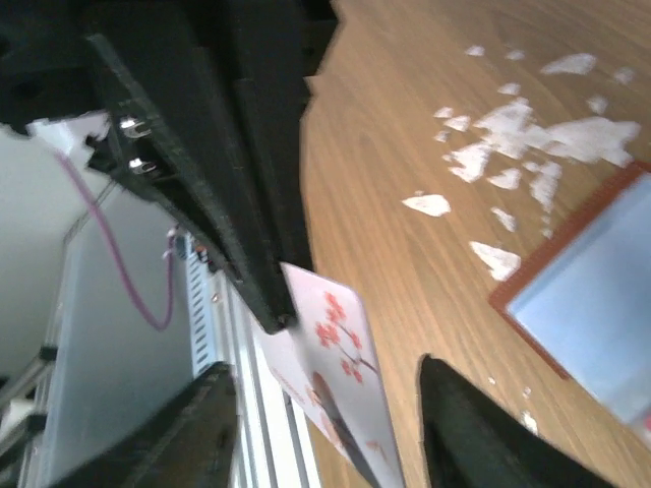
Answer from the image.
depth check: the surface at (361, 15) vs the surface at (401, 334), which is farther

The surface at (361, 15) lies farther out.

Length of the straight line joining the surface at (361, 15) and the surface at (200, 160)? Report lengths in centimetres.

I'd say 40 cm.

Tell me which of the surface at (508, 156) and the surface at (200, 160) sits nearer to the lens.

The surface at (200, 160) sits closer.

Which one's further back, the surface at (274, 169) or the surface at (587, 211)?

The more distant is the surface at (587, 211).

